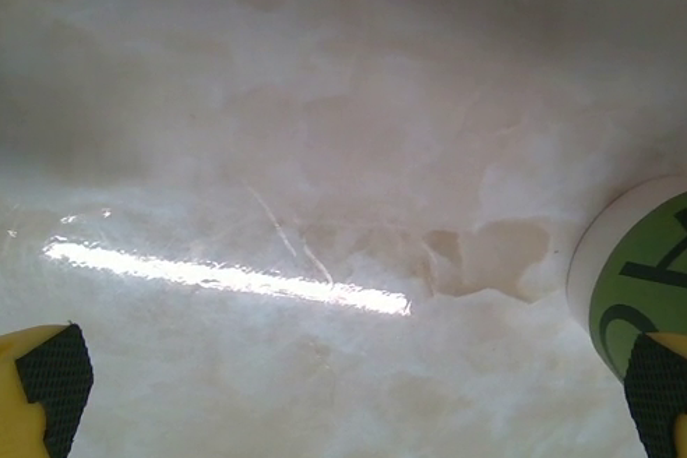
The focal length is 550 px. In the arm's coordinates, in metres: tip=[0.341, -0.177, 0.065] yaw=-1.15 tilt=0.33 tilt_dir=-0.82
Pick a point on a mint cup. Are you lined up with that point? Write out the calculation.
Mint cup: at (684, 257)
Going straight down, the gripper lands at: (296, 225)
Offset right in the image ≈ 0.092 m
Offset up in the image ≈ -0.006 m
Image right, in the arm's axes = (cos(yaw), sin(yaw)) = (cos(-1.15), sin(-1.15)) = (0.408, -0.913)
Image up, in the arm's axes = (-sin(yaw), cos(yaw)) = (0.913, 0.408)
Move = offset right × image right + offset up × image up = 0.092 × (0.408, -0.913) + (-0.006) × (0.913, 0.408) = (0.032, -0.086) m
New position = tip + move = (0.341, -0.177) + (0.032, -0.086) = (0.373, -0.263) m
Distance to move = √(0.032² + (-0.086)²) = 0.092 m
Lined up (within 0.02 m)? 0.092 ≥ 0.02, so no
